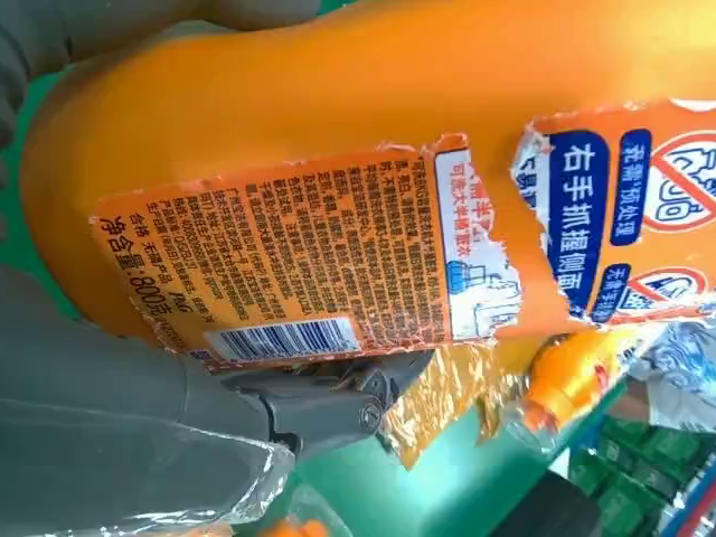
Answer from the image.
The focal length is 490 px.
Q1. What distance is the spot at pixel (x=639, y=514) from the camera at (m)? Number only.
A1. 2.435

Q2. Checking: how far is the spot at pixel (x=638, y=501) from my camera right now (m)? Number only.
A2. 2.472

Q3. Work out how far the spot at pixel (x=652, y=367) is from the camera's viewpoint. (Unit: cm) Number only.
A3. 104.2

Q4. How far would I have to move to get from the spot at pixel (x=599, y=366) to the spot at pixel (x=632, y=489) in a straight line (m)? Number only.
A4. 2.535

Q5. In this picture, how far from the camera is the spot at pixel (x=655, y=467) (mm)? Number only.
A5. 2608

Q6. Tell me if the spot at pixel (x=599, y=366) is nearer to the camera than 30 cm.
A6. no

